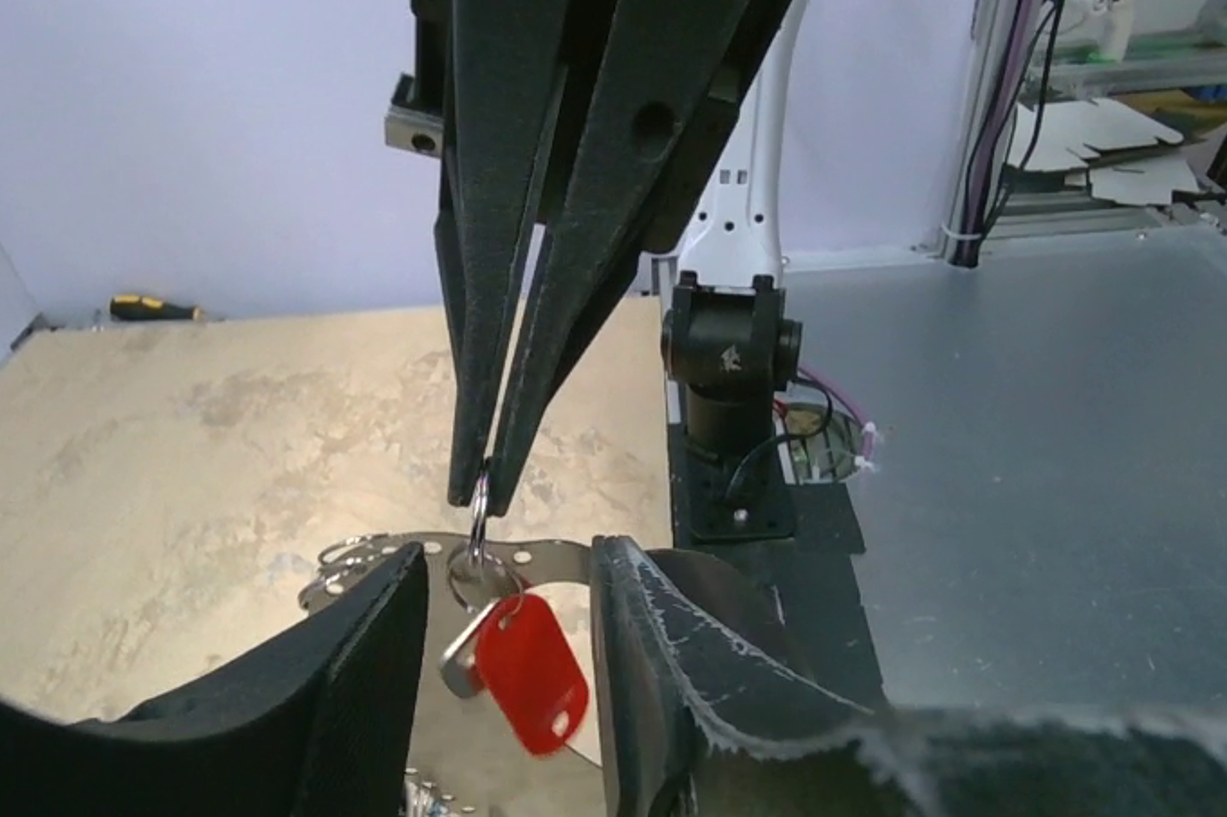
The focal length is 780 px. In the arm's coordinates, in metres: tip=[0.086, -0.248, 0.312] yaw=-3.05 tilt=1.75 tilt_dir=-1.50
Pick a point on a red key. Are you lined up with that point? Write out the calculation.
Red key: pixel (524, 657)
Where the gripper would land if it went straight down: (553, 702)
Gap right in the picture ≈ -0.006 m
Gap up in the picture ≈ 0.005 m
Picture right, in the arm's axes = (cos(yaw), sin(yaw)) = (cos(-3.05), sin(-3.05)) = (-0.996, -0.091)
Picture up, in the arm's axes = (-sin(yaw), cos(yaw)) = (0.091, -0.996)
Move = gap right * picture right + gap up * picture up = -0.006 * (-0.996, -0.091) + 0.005 * (0.091, -0.996) = (0.006, -0.004) m
Target = tip + move = (0.086, -0.248) + (0.006, -0.004) = (0.092, -0.252) m
Distance to move = sqrt(0.006^2 + (-0.004)^2) = 0.007 m
Lined up (within 0.02 m)? 0.007 < 0.02, so yes
